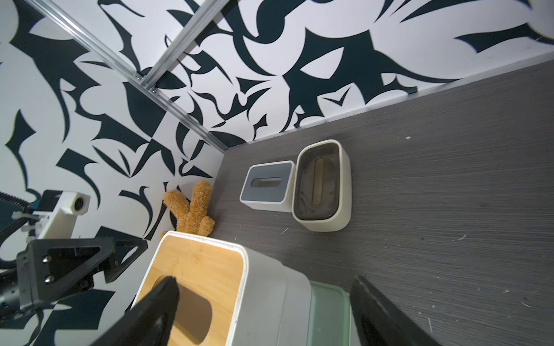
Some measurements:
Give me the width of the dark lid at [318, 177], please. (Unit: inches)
That'd be about 4.1 inches.
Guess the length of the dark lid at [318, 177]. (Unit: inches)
Approximately 7.1 inches.
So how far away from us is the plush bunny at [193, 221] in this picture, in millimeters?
Looks like 699 millimeters.
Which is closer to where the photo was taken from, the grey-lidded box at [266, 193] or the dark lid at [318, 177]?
The dark lid is nearer the lens.
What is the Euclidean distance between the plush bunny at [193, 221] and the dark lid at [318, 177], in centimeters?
I'd say 47.9 centimeters.
